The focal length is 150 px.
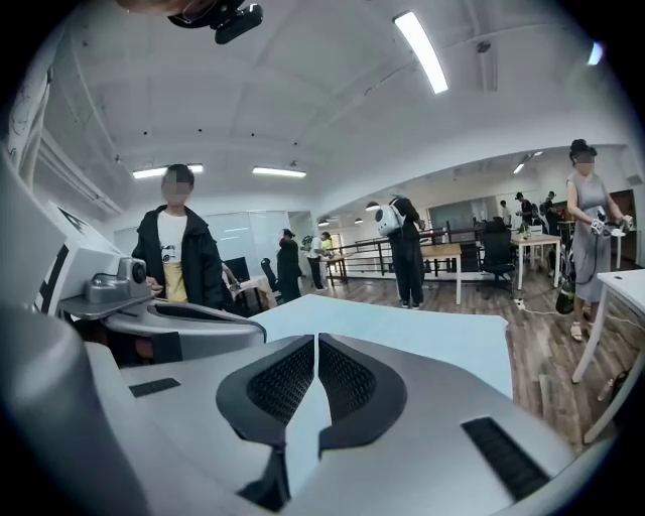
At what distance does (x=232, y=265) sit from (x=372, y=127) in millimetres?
3990

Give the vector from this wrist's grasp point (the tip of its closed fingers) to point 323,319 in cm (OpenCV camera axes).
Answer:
(1.9, 24.3, 61.7)

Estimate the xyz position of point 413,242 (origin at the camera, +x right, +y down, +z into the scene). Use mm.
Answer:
(1121, -211, 1675)

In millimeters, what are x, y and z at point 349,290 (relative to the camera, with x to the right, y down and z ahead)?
(614, 666, 3226)

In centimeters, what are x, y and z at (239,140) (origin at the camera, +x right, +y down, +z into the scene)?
(-157.9, -232.2, 232.5)

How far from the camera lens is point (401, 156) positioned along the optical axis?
2376 mm

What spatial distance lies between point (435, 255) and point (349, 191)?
2504 millimetres

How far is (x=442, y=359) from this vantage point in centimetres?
31.3

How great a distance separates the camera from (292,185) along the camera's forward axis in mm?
3953

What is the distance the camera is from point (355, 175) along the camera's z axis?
3.21 m

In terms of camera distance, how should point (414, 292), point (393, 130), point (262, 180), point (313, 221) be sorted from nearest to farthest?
point (414, 292) → point (393, 130) → point (262, 180) → point (313, 221)

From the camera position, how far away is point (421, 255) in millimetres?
1727

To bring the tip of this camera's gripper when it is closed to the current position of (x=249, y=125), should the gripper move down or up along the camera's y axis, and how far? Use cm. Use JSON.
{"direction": "up", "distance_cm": 244.9}

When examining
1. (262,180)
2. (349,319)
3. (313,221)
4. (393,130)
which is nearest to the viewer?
(349,319)

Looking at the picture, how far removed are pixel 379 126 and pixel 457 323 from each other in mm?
3621

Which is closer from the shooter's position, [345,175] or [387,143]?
[387,143]

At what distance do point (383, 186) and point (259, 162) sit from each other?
111.21 inches

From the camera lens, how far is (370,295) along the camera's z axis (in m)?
2.70

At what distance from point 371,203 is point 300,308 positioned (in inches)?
173.68

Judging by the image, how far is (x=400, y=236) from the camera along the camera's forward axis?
1.72m

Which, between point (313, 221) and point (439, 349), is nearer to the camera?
point (439, 349)

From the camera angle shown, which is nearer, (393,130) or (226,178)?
(393,130)

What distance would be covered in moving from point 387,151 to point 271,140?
7.816 feet

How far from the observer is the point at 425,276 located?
2.63 metres

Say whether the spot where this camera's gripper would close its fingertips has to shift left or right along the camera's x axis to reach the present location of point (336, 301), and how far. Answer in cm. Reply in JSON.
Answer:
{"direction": "right", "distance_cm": 10.3}

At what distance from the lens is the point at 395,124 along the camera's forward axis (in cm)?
220.5

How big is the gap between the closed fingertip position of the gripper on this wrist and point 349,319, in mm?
631
